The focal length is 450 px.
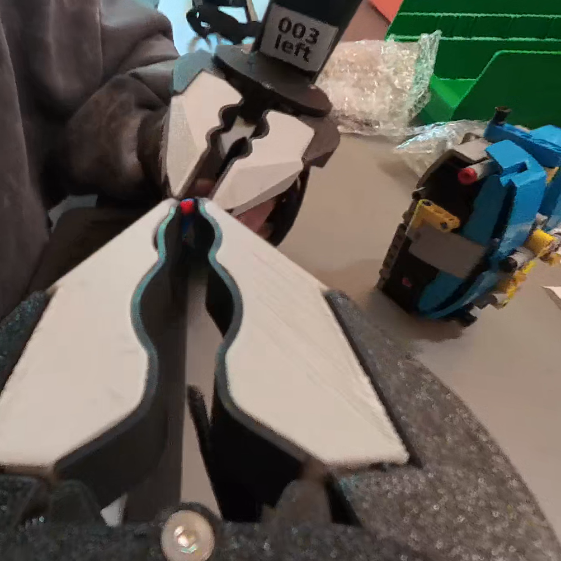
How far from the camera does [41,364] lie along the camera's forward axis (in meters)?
0.07

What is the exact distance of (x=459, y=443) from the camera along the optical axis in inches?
2.91

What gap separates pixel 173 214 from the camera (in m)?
0.12

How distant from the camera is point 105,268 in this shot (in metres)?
0.10

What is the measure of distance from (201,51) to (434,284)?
193mm

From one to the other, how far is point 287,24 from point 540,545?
10.06 inches

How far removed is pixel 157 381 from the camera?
0.243ft

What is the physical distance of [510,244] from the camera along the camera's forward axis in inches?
10.13

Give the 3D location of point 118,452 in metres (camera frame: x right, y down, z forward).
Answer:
(-0.025, 0.026, 0.067)

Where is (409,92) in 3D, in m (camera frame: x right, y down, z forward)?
(0.122, -0.193, 0.478)

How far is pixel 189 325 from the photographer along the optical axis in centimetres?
28.2

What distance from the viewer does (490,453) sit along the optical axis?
0.07 m

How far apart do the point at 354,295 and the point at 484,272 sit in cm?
8.5

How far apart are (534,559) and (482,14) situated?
66.1 cm

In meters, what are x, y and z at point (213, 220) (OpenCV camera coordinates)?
(-0.019, -0.016, 0.117)

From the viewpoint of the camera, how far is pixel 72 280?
9.1 centimetres
